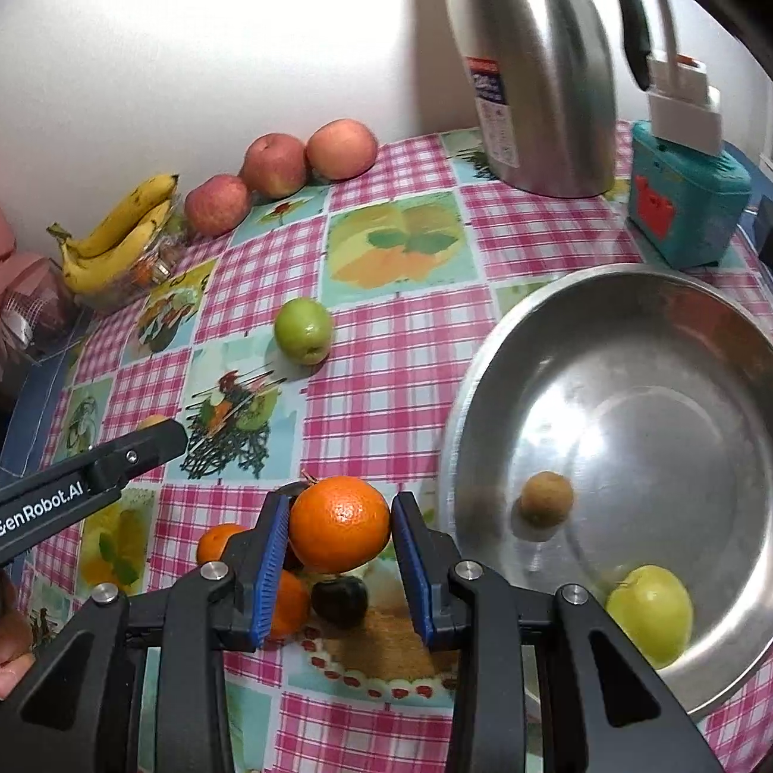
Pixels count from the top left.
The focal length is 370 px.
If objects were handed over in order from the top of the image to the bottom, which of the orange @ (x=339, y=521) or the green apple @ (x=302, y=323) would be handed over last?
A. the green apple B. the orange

B.

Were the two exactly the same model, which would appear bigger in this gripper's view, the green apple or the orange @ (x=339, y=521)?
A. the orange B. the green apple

A.

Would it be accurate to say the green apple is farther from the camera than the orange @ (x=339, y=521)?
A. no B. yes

B.

